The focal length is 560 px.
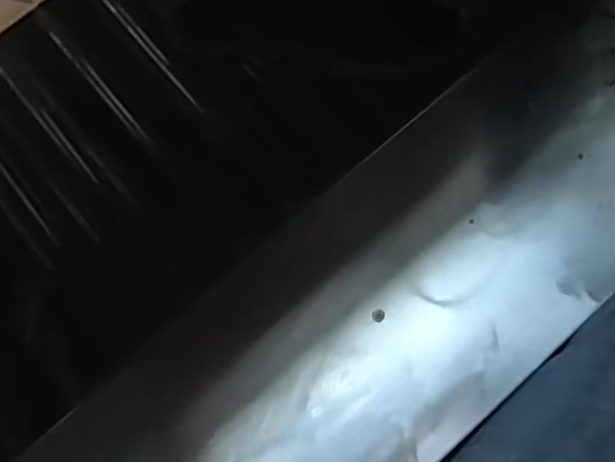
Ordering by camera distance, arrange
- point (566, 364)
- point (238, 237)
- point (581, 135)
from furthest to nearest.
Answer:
point (238, 237), point (581, 135), point (566, 364)

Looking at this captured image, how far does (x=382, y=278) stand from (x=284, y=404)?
13.0 cm

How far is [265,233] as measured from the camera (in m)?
0.529

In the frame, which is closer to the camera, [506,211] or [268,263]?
[506,211]

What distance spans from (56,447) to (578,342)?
0.445m

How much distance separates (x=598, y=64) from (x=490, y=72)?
98mm

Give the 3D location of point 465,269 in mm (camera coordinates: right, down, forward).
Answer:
(138, 32, 463)

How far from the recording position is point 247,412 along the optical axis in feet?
1.619

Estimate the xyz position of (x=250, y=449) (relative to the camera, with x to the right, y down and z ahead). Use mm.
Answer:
(-40, 176, 483)

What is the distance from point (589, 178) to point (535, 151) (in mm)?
52

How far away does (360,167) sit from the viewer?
0.509 m

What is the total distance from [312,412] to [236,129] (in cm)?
27.5

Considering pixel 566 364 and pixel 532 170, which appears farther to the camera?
pixel 532 170

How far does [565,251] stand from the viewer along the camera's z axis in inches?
17.34

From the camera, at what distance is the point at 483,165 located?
0.476 meters

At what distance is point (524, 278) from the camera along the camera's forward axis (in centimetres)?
44.9

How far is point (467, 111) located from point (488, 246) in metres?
0.126

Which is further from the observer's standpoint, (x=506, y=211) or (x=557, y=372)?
(x=506, y=211)

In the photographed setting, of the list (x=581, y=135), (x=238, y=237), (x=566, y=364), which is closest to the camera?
(x=566, y=364)

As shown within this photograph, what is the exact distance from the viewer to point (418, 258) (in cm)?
47.6

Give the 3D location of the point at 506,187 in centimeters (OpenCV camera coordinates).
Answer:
(17.8, -3.8, 46.7)

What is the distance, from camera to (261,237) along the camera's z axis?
0.529 metres

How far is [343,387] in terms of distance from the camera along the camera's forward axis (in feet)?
1.543
